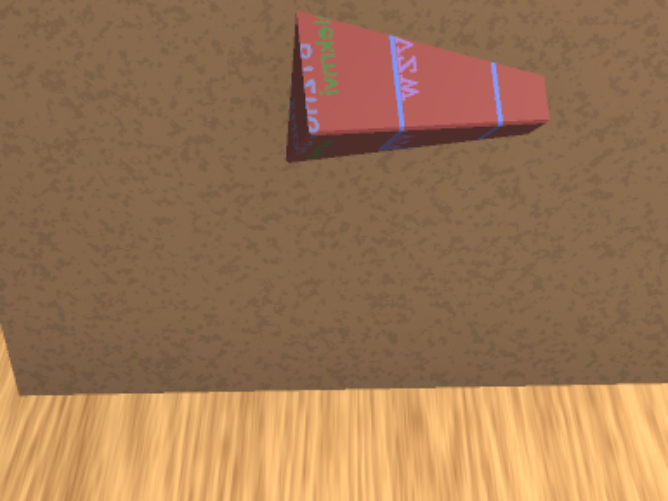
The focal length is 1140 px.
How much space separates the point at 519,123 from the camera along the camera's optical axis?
11.44 inches

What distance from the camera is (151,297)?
1.112 feet

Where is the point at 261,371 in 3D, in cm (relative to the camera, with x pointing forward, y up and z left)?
(35.9, -3.8, 2.3)

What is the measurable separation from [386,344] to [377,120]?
93 millimetres

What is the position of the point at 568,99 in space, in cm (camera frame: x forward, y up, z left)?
(29.8, 4.0, -6.2)

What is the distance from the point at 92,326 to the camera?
34.6 cm

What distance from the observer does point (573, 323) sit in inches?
13.67

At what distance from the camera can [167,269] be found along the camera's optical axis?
0.332m

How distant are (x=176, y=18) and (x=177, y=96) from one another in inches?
0.89

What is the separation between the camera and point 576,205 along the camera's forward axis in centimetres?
31.9

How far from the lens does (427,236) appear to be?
32.6cm

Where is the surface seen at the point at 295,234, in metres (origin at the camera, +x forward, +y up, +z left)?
(0.325, 0.004, 0.011)

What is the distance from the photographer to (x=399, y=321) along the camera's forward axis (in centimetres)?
34.6

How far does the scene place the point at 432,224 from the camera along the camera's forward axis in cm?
32.3
